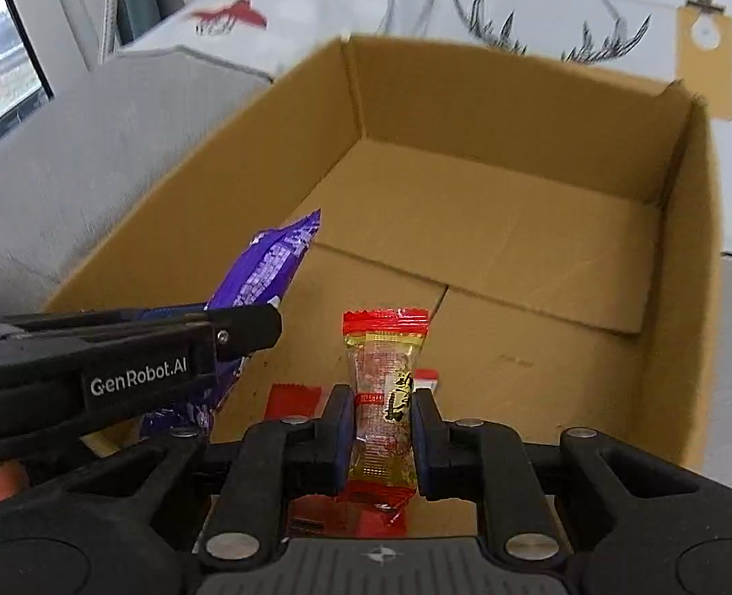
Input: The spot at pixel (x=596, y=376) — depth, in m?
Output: about 0.261 m
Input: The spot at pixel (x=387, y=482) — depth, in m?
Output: about 0.129 m
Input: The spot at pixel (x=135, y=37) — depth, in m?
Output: about 0.709 m
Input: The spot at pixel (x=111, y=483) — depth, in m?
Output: about 0.075 m
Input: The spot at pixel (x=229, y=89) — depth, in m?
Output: about 0.327 m
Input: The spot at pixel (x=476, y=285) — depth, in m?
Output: about 0.315 m
